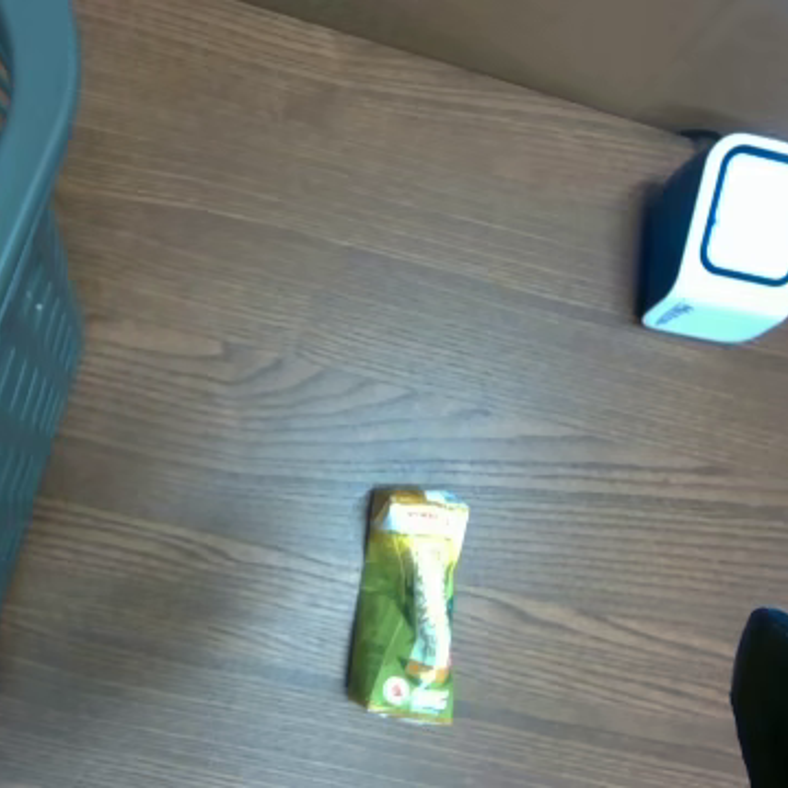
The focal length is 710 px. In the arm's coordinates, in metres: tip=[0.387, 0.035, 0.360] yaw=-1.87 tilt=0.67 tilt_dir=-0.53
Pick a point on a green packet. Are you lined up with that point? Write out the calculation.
Green packet: pixel (399, 675)
Spot straight below the gripper: (242, 560)
Offset right in the image ≈ 0.092 m
Offset up in the image ≈ -0.064 m
Image right, in the arm's axes = (cos(yaw), sin(yaw)) = (cos(-1.87), sin(-1.87)) = (-0.295, -0.956)
Image up, in the arm's axes = (-sin(yaw), cos(yaw)) = (0.956, -0.295)
Move = offset right × image right + offset up × image up = 0.092 × (-0.295, -0.956) + (-0.064) × (0.956, -0.295) = (-0.088, -0.069) m
Target = tip + move = (0.387, 0.035) + (-0.088, -0.069) = (0.299, -0.034) m
Distance to move = √((-0.088)² + (-0.069)²) = 0.112 m
Lined up (within 0.02 m)? 0.112 ≥ 0.02, so no
